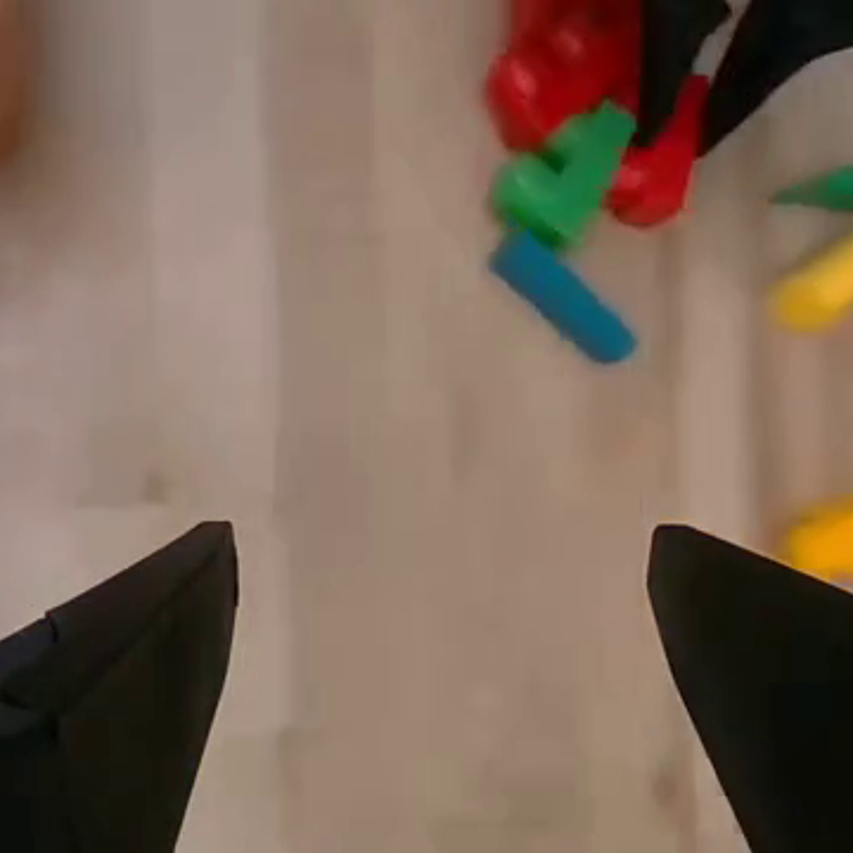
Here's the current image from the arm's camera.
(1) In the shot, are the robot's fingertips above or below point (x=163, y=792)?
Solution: above
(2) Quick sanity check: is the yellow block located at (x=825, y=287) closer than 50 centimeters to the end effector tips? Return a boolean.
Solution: true
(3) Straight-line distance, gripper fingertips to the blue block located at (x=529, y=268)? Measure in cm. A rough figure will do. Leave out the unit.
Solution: 24
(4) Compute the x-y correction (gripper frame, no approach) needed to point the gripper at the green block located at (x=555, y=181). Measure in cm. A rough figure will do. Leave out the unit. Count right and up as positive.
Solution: (6, 5)
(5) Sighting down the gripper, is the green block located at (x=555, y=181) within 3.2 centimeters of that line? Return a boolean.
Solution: false
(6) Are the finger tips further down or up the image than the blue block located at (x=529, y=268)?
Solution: down
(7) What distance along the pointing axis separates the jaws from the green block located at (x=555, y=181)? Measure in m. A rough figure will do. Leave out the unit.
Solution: 0.24
